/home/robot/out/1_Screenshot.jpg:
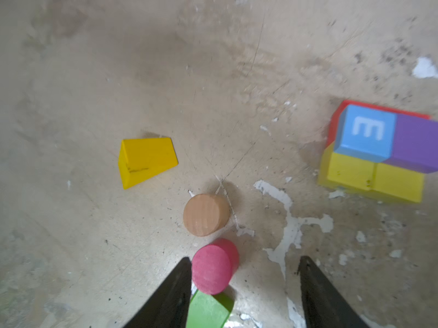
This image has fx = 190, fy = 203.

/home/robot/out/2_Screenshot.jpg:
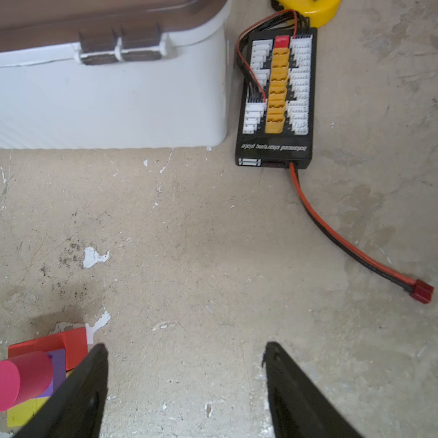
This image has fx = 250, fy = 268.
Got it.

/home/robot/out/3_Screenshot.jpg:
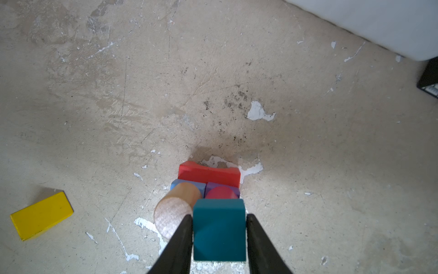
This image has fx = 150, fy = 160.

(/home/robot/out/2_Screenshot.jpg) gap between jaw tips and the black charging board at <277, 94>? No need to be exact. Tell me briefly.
23 centimetres.

